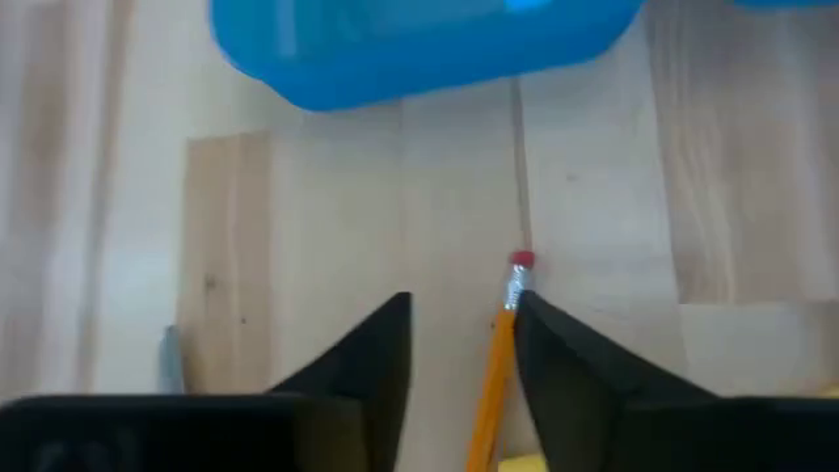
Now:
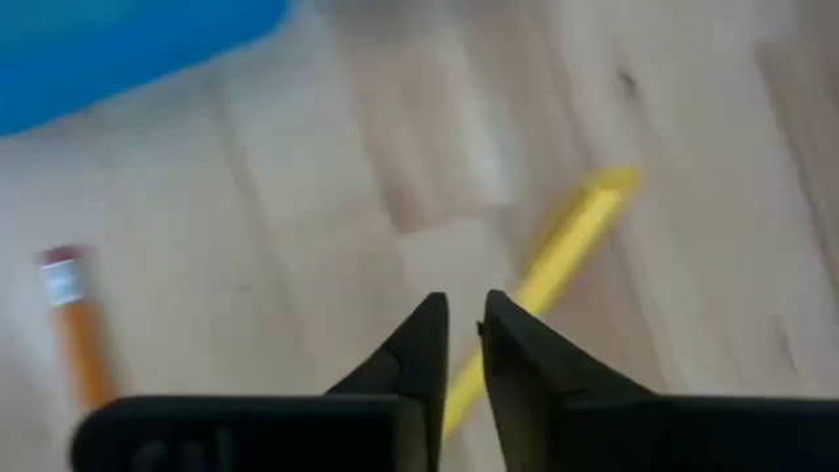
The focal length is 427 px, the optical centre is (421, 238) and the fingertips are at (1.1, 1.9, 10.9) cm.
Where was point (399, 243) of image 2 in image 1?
[679, 309]
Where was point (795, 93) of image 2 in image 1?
out of view
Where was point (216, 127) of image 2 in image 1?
[521, 141]
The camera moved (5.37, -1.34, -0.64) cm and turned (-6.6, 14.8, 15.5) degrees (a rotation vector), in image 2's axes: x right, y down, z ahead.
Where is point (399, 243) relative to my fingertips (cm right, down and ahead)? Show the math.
Same point in image 1: (679, 309)
Lens distortion: small
Without the rotation = (679, 309) rotated by (6.6, -14.8, -15.5) degrees = (548, 205)
Disparity in x = 548 - 399 = 149 px
Pixels from centre = 548 - 421 = 127 px
Depth = (focal length * move right - pixels from centre * move ahead) / disparity = (427 * 5.37 - 127 * (-0.64)) / 149 = (2292.99 - (-81.28)) / 149 = 2374.27 / 149 = 15.9 cm
Right of the camera = (x - centre x) * depth / focal length = (399 - 421) * 15.9 / 427 = -0.8 cm
Down from the camera = (y - centre y) * depth / focal length = (243 - 238) * 15.9 / 427 = 0.2 cm
Offset = (right, down, depth) - fingertips = (-0.8, 0.2, 15.9) - (1.1, 1.9, 10.9) = (-1.9, -1.7, 5.0) cm
Between the fingers? no
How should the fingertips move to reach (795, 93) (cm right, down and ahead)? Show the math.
Same point in image 1: out of view, so can't triangulate
Depth by eye ≈ 16.4 cm
Right of the camera ≈ 14.6 cm
Down from the camera ≈ -5.6 cm
Offset = (right, down, depth) - fingertips = (14.6, -5.6, 16.4) - (1.1, 1.9, 10.9) = (13.5, -7.5, 5.5) cm
Between the fingers? no
